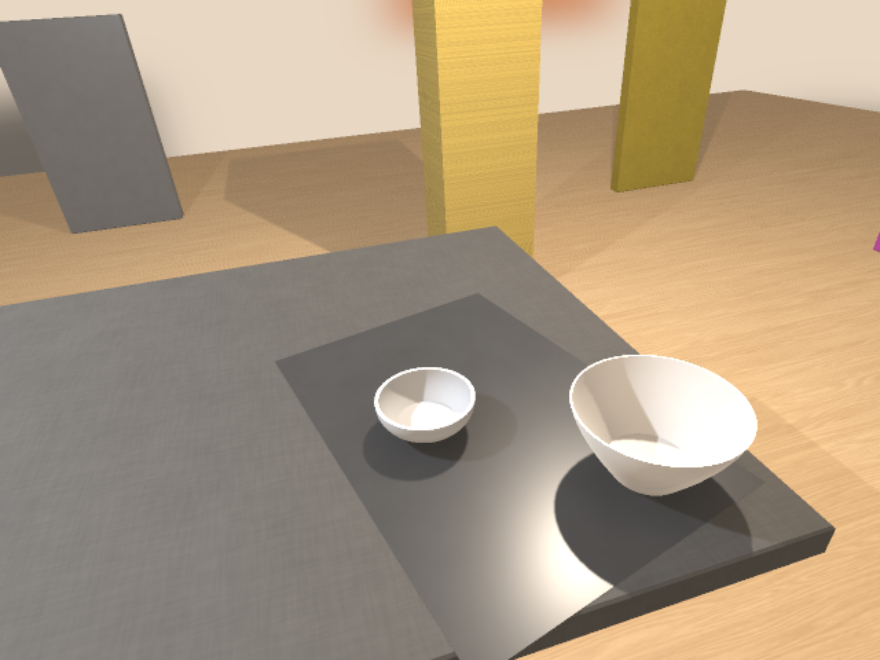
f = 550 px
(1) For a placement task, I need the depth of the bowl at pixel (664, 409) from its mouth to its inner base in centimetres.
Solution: 5.8
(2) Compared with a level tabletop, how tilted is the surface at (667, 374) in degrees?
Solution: 67
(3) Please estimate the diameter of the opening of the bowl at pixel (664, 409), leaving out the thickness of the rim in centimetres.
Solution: 12.4
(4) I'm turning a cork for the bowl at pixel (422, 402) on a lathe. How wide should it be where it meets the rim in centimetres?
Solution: 8.1
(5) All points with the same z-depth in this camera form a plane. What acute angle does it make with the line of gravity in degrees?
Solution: 31
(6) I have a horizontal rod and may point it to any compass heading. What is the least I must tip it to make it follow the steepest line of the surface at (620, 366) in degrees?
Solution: 71
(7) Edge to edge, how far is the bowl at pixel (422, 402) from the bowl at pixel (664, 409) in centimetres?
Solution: 8.5
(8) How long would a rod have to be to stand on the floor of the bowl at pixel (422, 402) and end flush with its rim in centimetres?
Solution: 2.6
